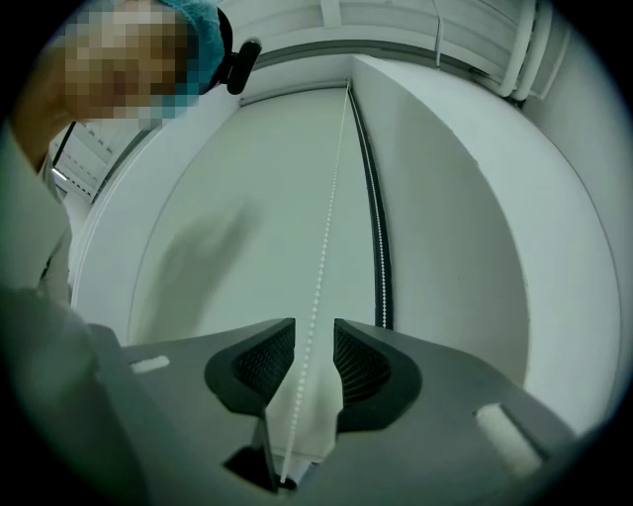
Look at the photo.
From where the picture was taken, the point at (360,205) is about 30.4 centimetres away.
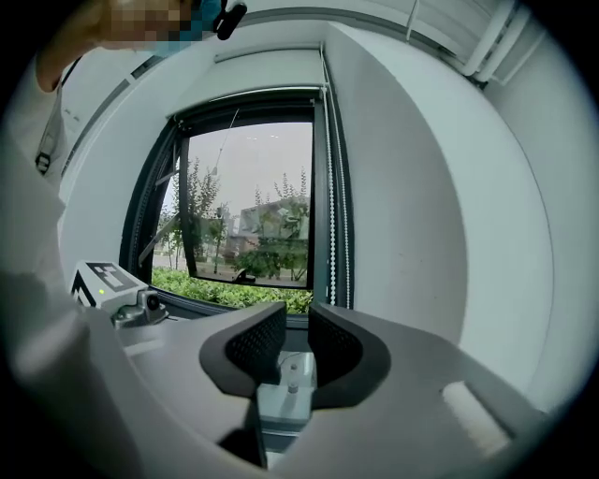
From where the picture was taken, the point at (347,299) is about 26.8 centimetres away.
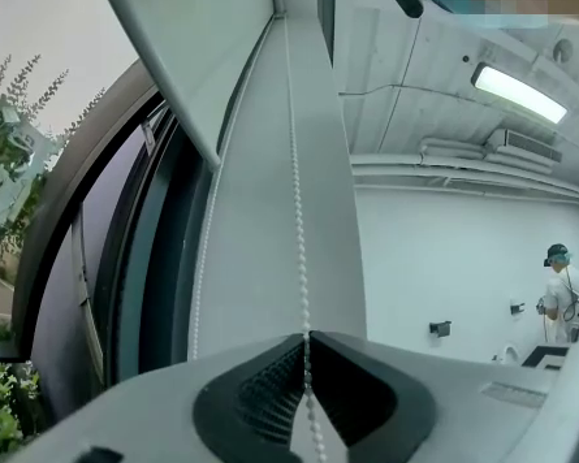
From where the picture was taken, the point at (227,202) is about 30.0 centimetres away.
